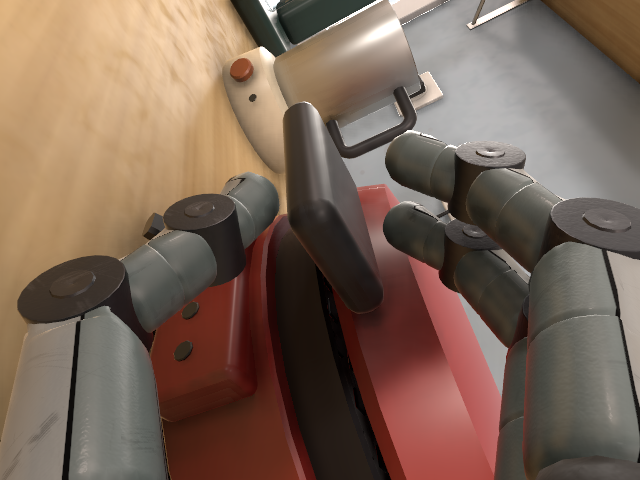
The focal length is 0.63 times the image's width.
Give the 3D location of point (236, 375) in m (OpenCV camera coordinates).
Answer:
(-0.027, 0.044, 0.135)

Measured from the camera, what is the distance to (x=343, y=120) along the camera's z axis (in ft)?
1.33

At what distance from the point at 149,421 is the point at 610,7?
2.572ft

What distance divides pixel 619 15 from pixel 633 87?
0.10m

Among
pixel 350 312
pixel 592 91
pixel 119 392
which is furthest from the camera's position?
pixel 592 91

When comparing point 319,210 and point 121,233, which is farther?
point 121,233

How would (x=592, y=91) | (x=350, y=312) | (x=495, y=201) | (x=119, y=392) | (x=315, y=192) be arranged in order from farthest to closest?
1. (x=592, y=91)
2. (x=350, y=312)
3. (x=315, y=192)
4. (x=495, y=201)
5. (x=119, y=392)

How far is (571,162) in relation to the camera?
58.2cm

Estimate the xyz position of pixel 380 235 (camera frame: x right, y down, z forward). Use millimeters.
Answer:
(23, -2, 159)

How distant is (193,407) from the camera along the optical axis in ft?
0.47

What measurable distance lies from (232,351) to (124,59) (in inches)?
7.30

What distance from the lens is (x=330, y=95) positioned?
38.0cm

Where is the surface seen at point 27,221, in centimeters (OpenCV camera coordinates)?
(-9.5, -0.6, 13.4)

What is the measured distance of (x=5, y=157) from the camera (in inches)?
5.34

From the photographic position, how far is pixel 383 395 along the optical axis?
129 mm

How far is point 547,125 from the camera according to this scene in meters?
0.63

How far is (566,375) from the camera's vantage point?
0.05 meters

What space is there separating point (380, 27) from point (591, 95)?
0.45 meters

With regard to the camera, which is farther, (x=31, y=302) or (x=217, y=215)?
(x=217, y=215)

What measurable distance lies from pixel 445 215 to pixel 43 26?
543 millimetres

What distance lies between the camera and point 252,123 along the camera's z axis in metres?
0.38

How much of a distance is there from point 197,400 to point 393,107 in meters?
0.75

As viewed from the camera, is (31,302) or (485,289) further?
(485,289)
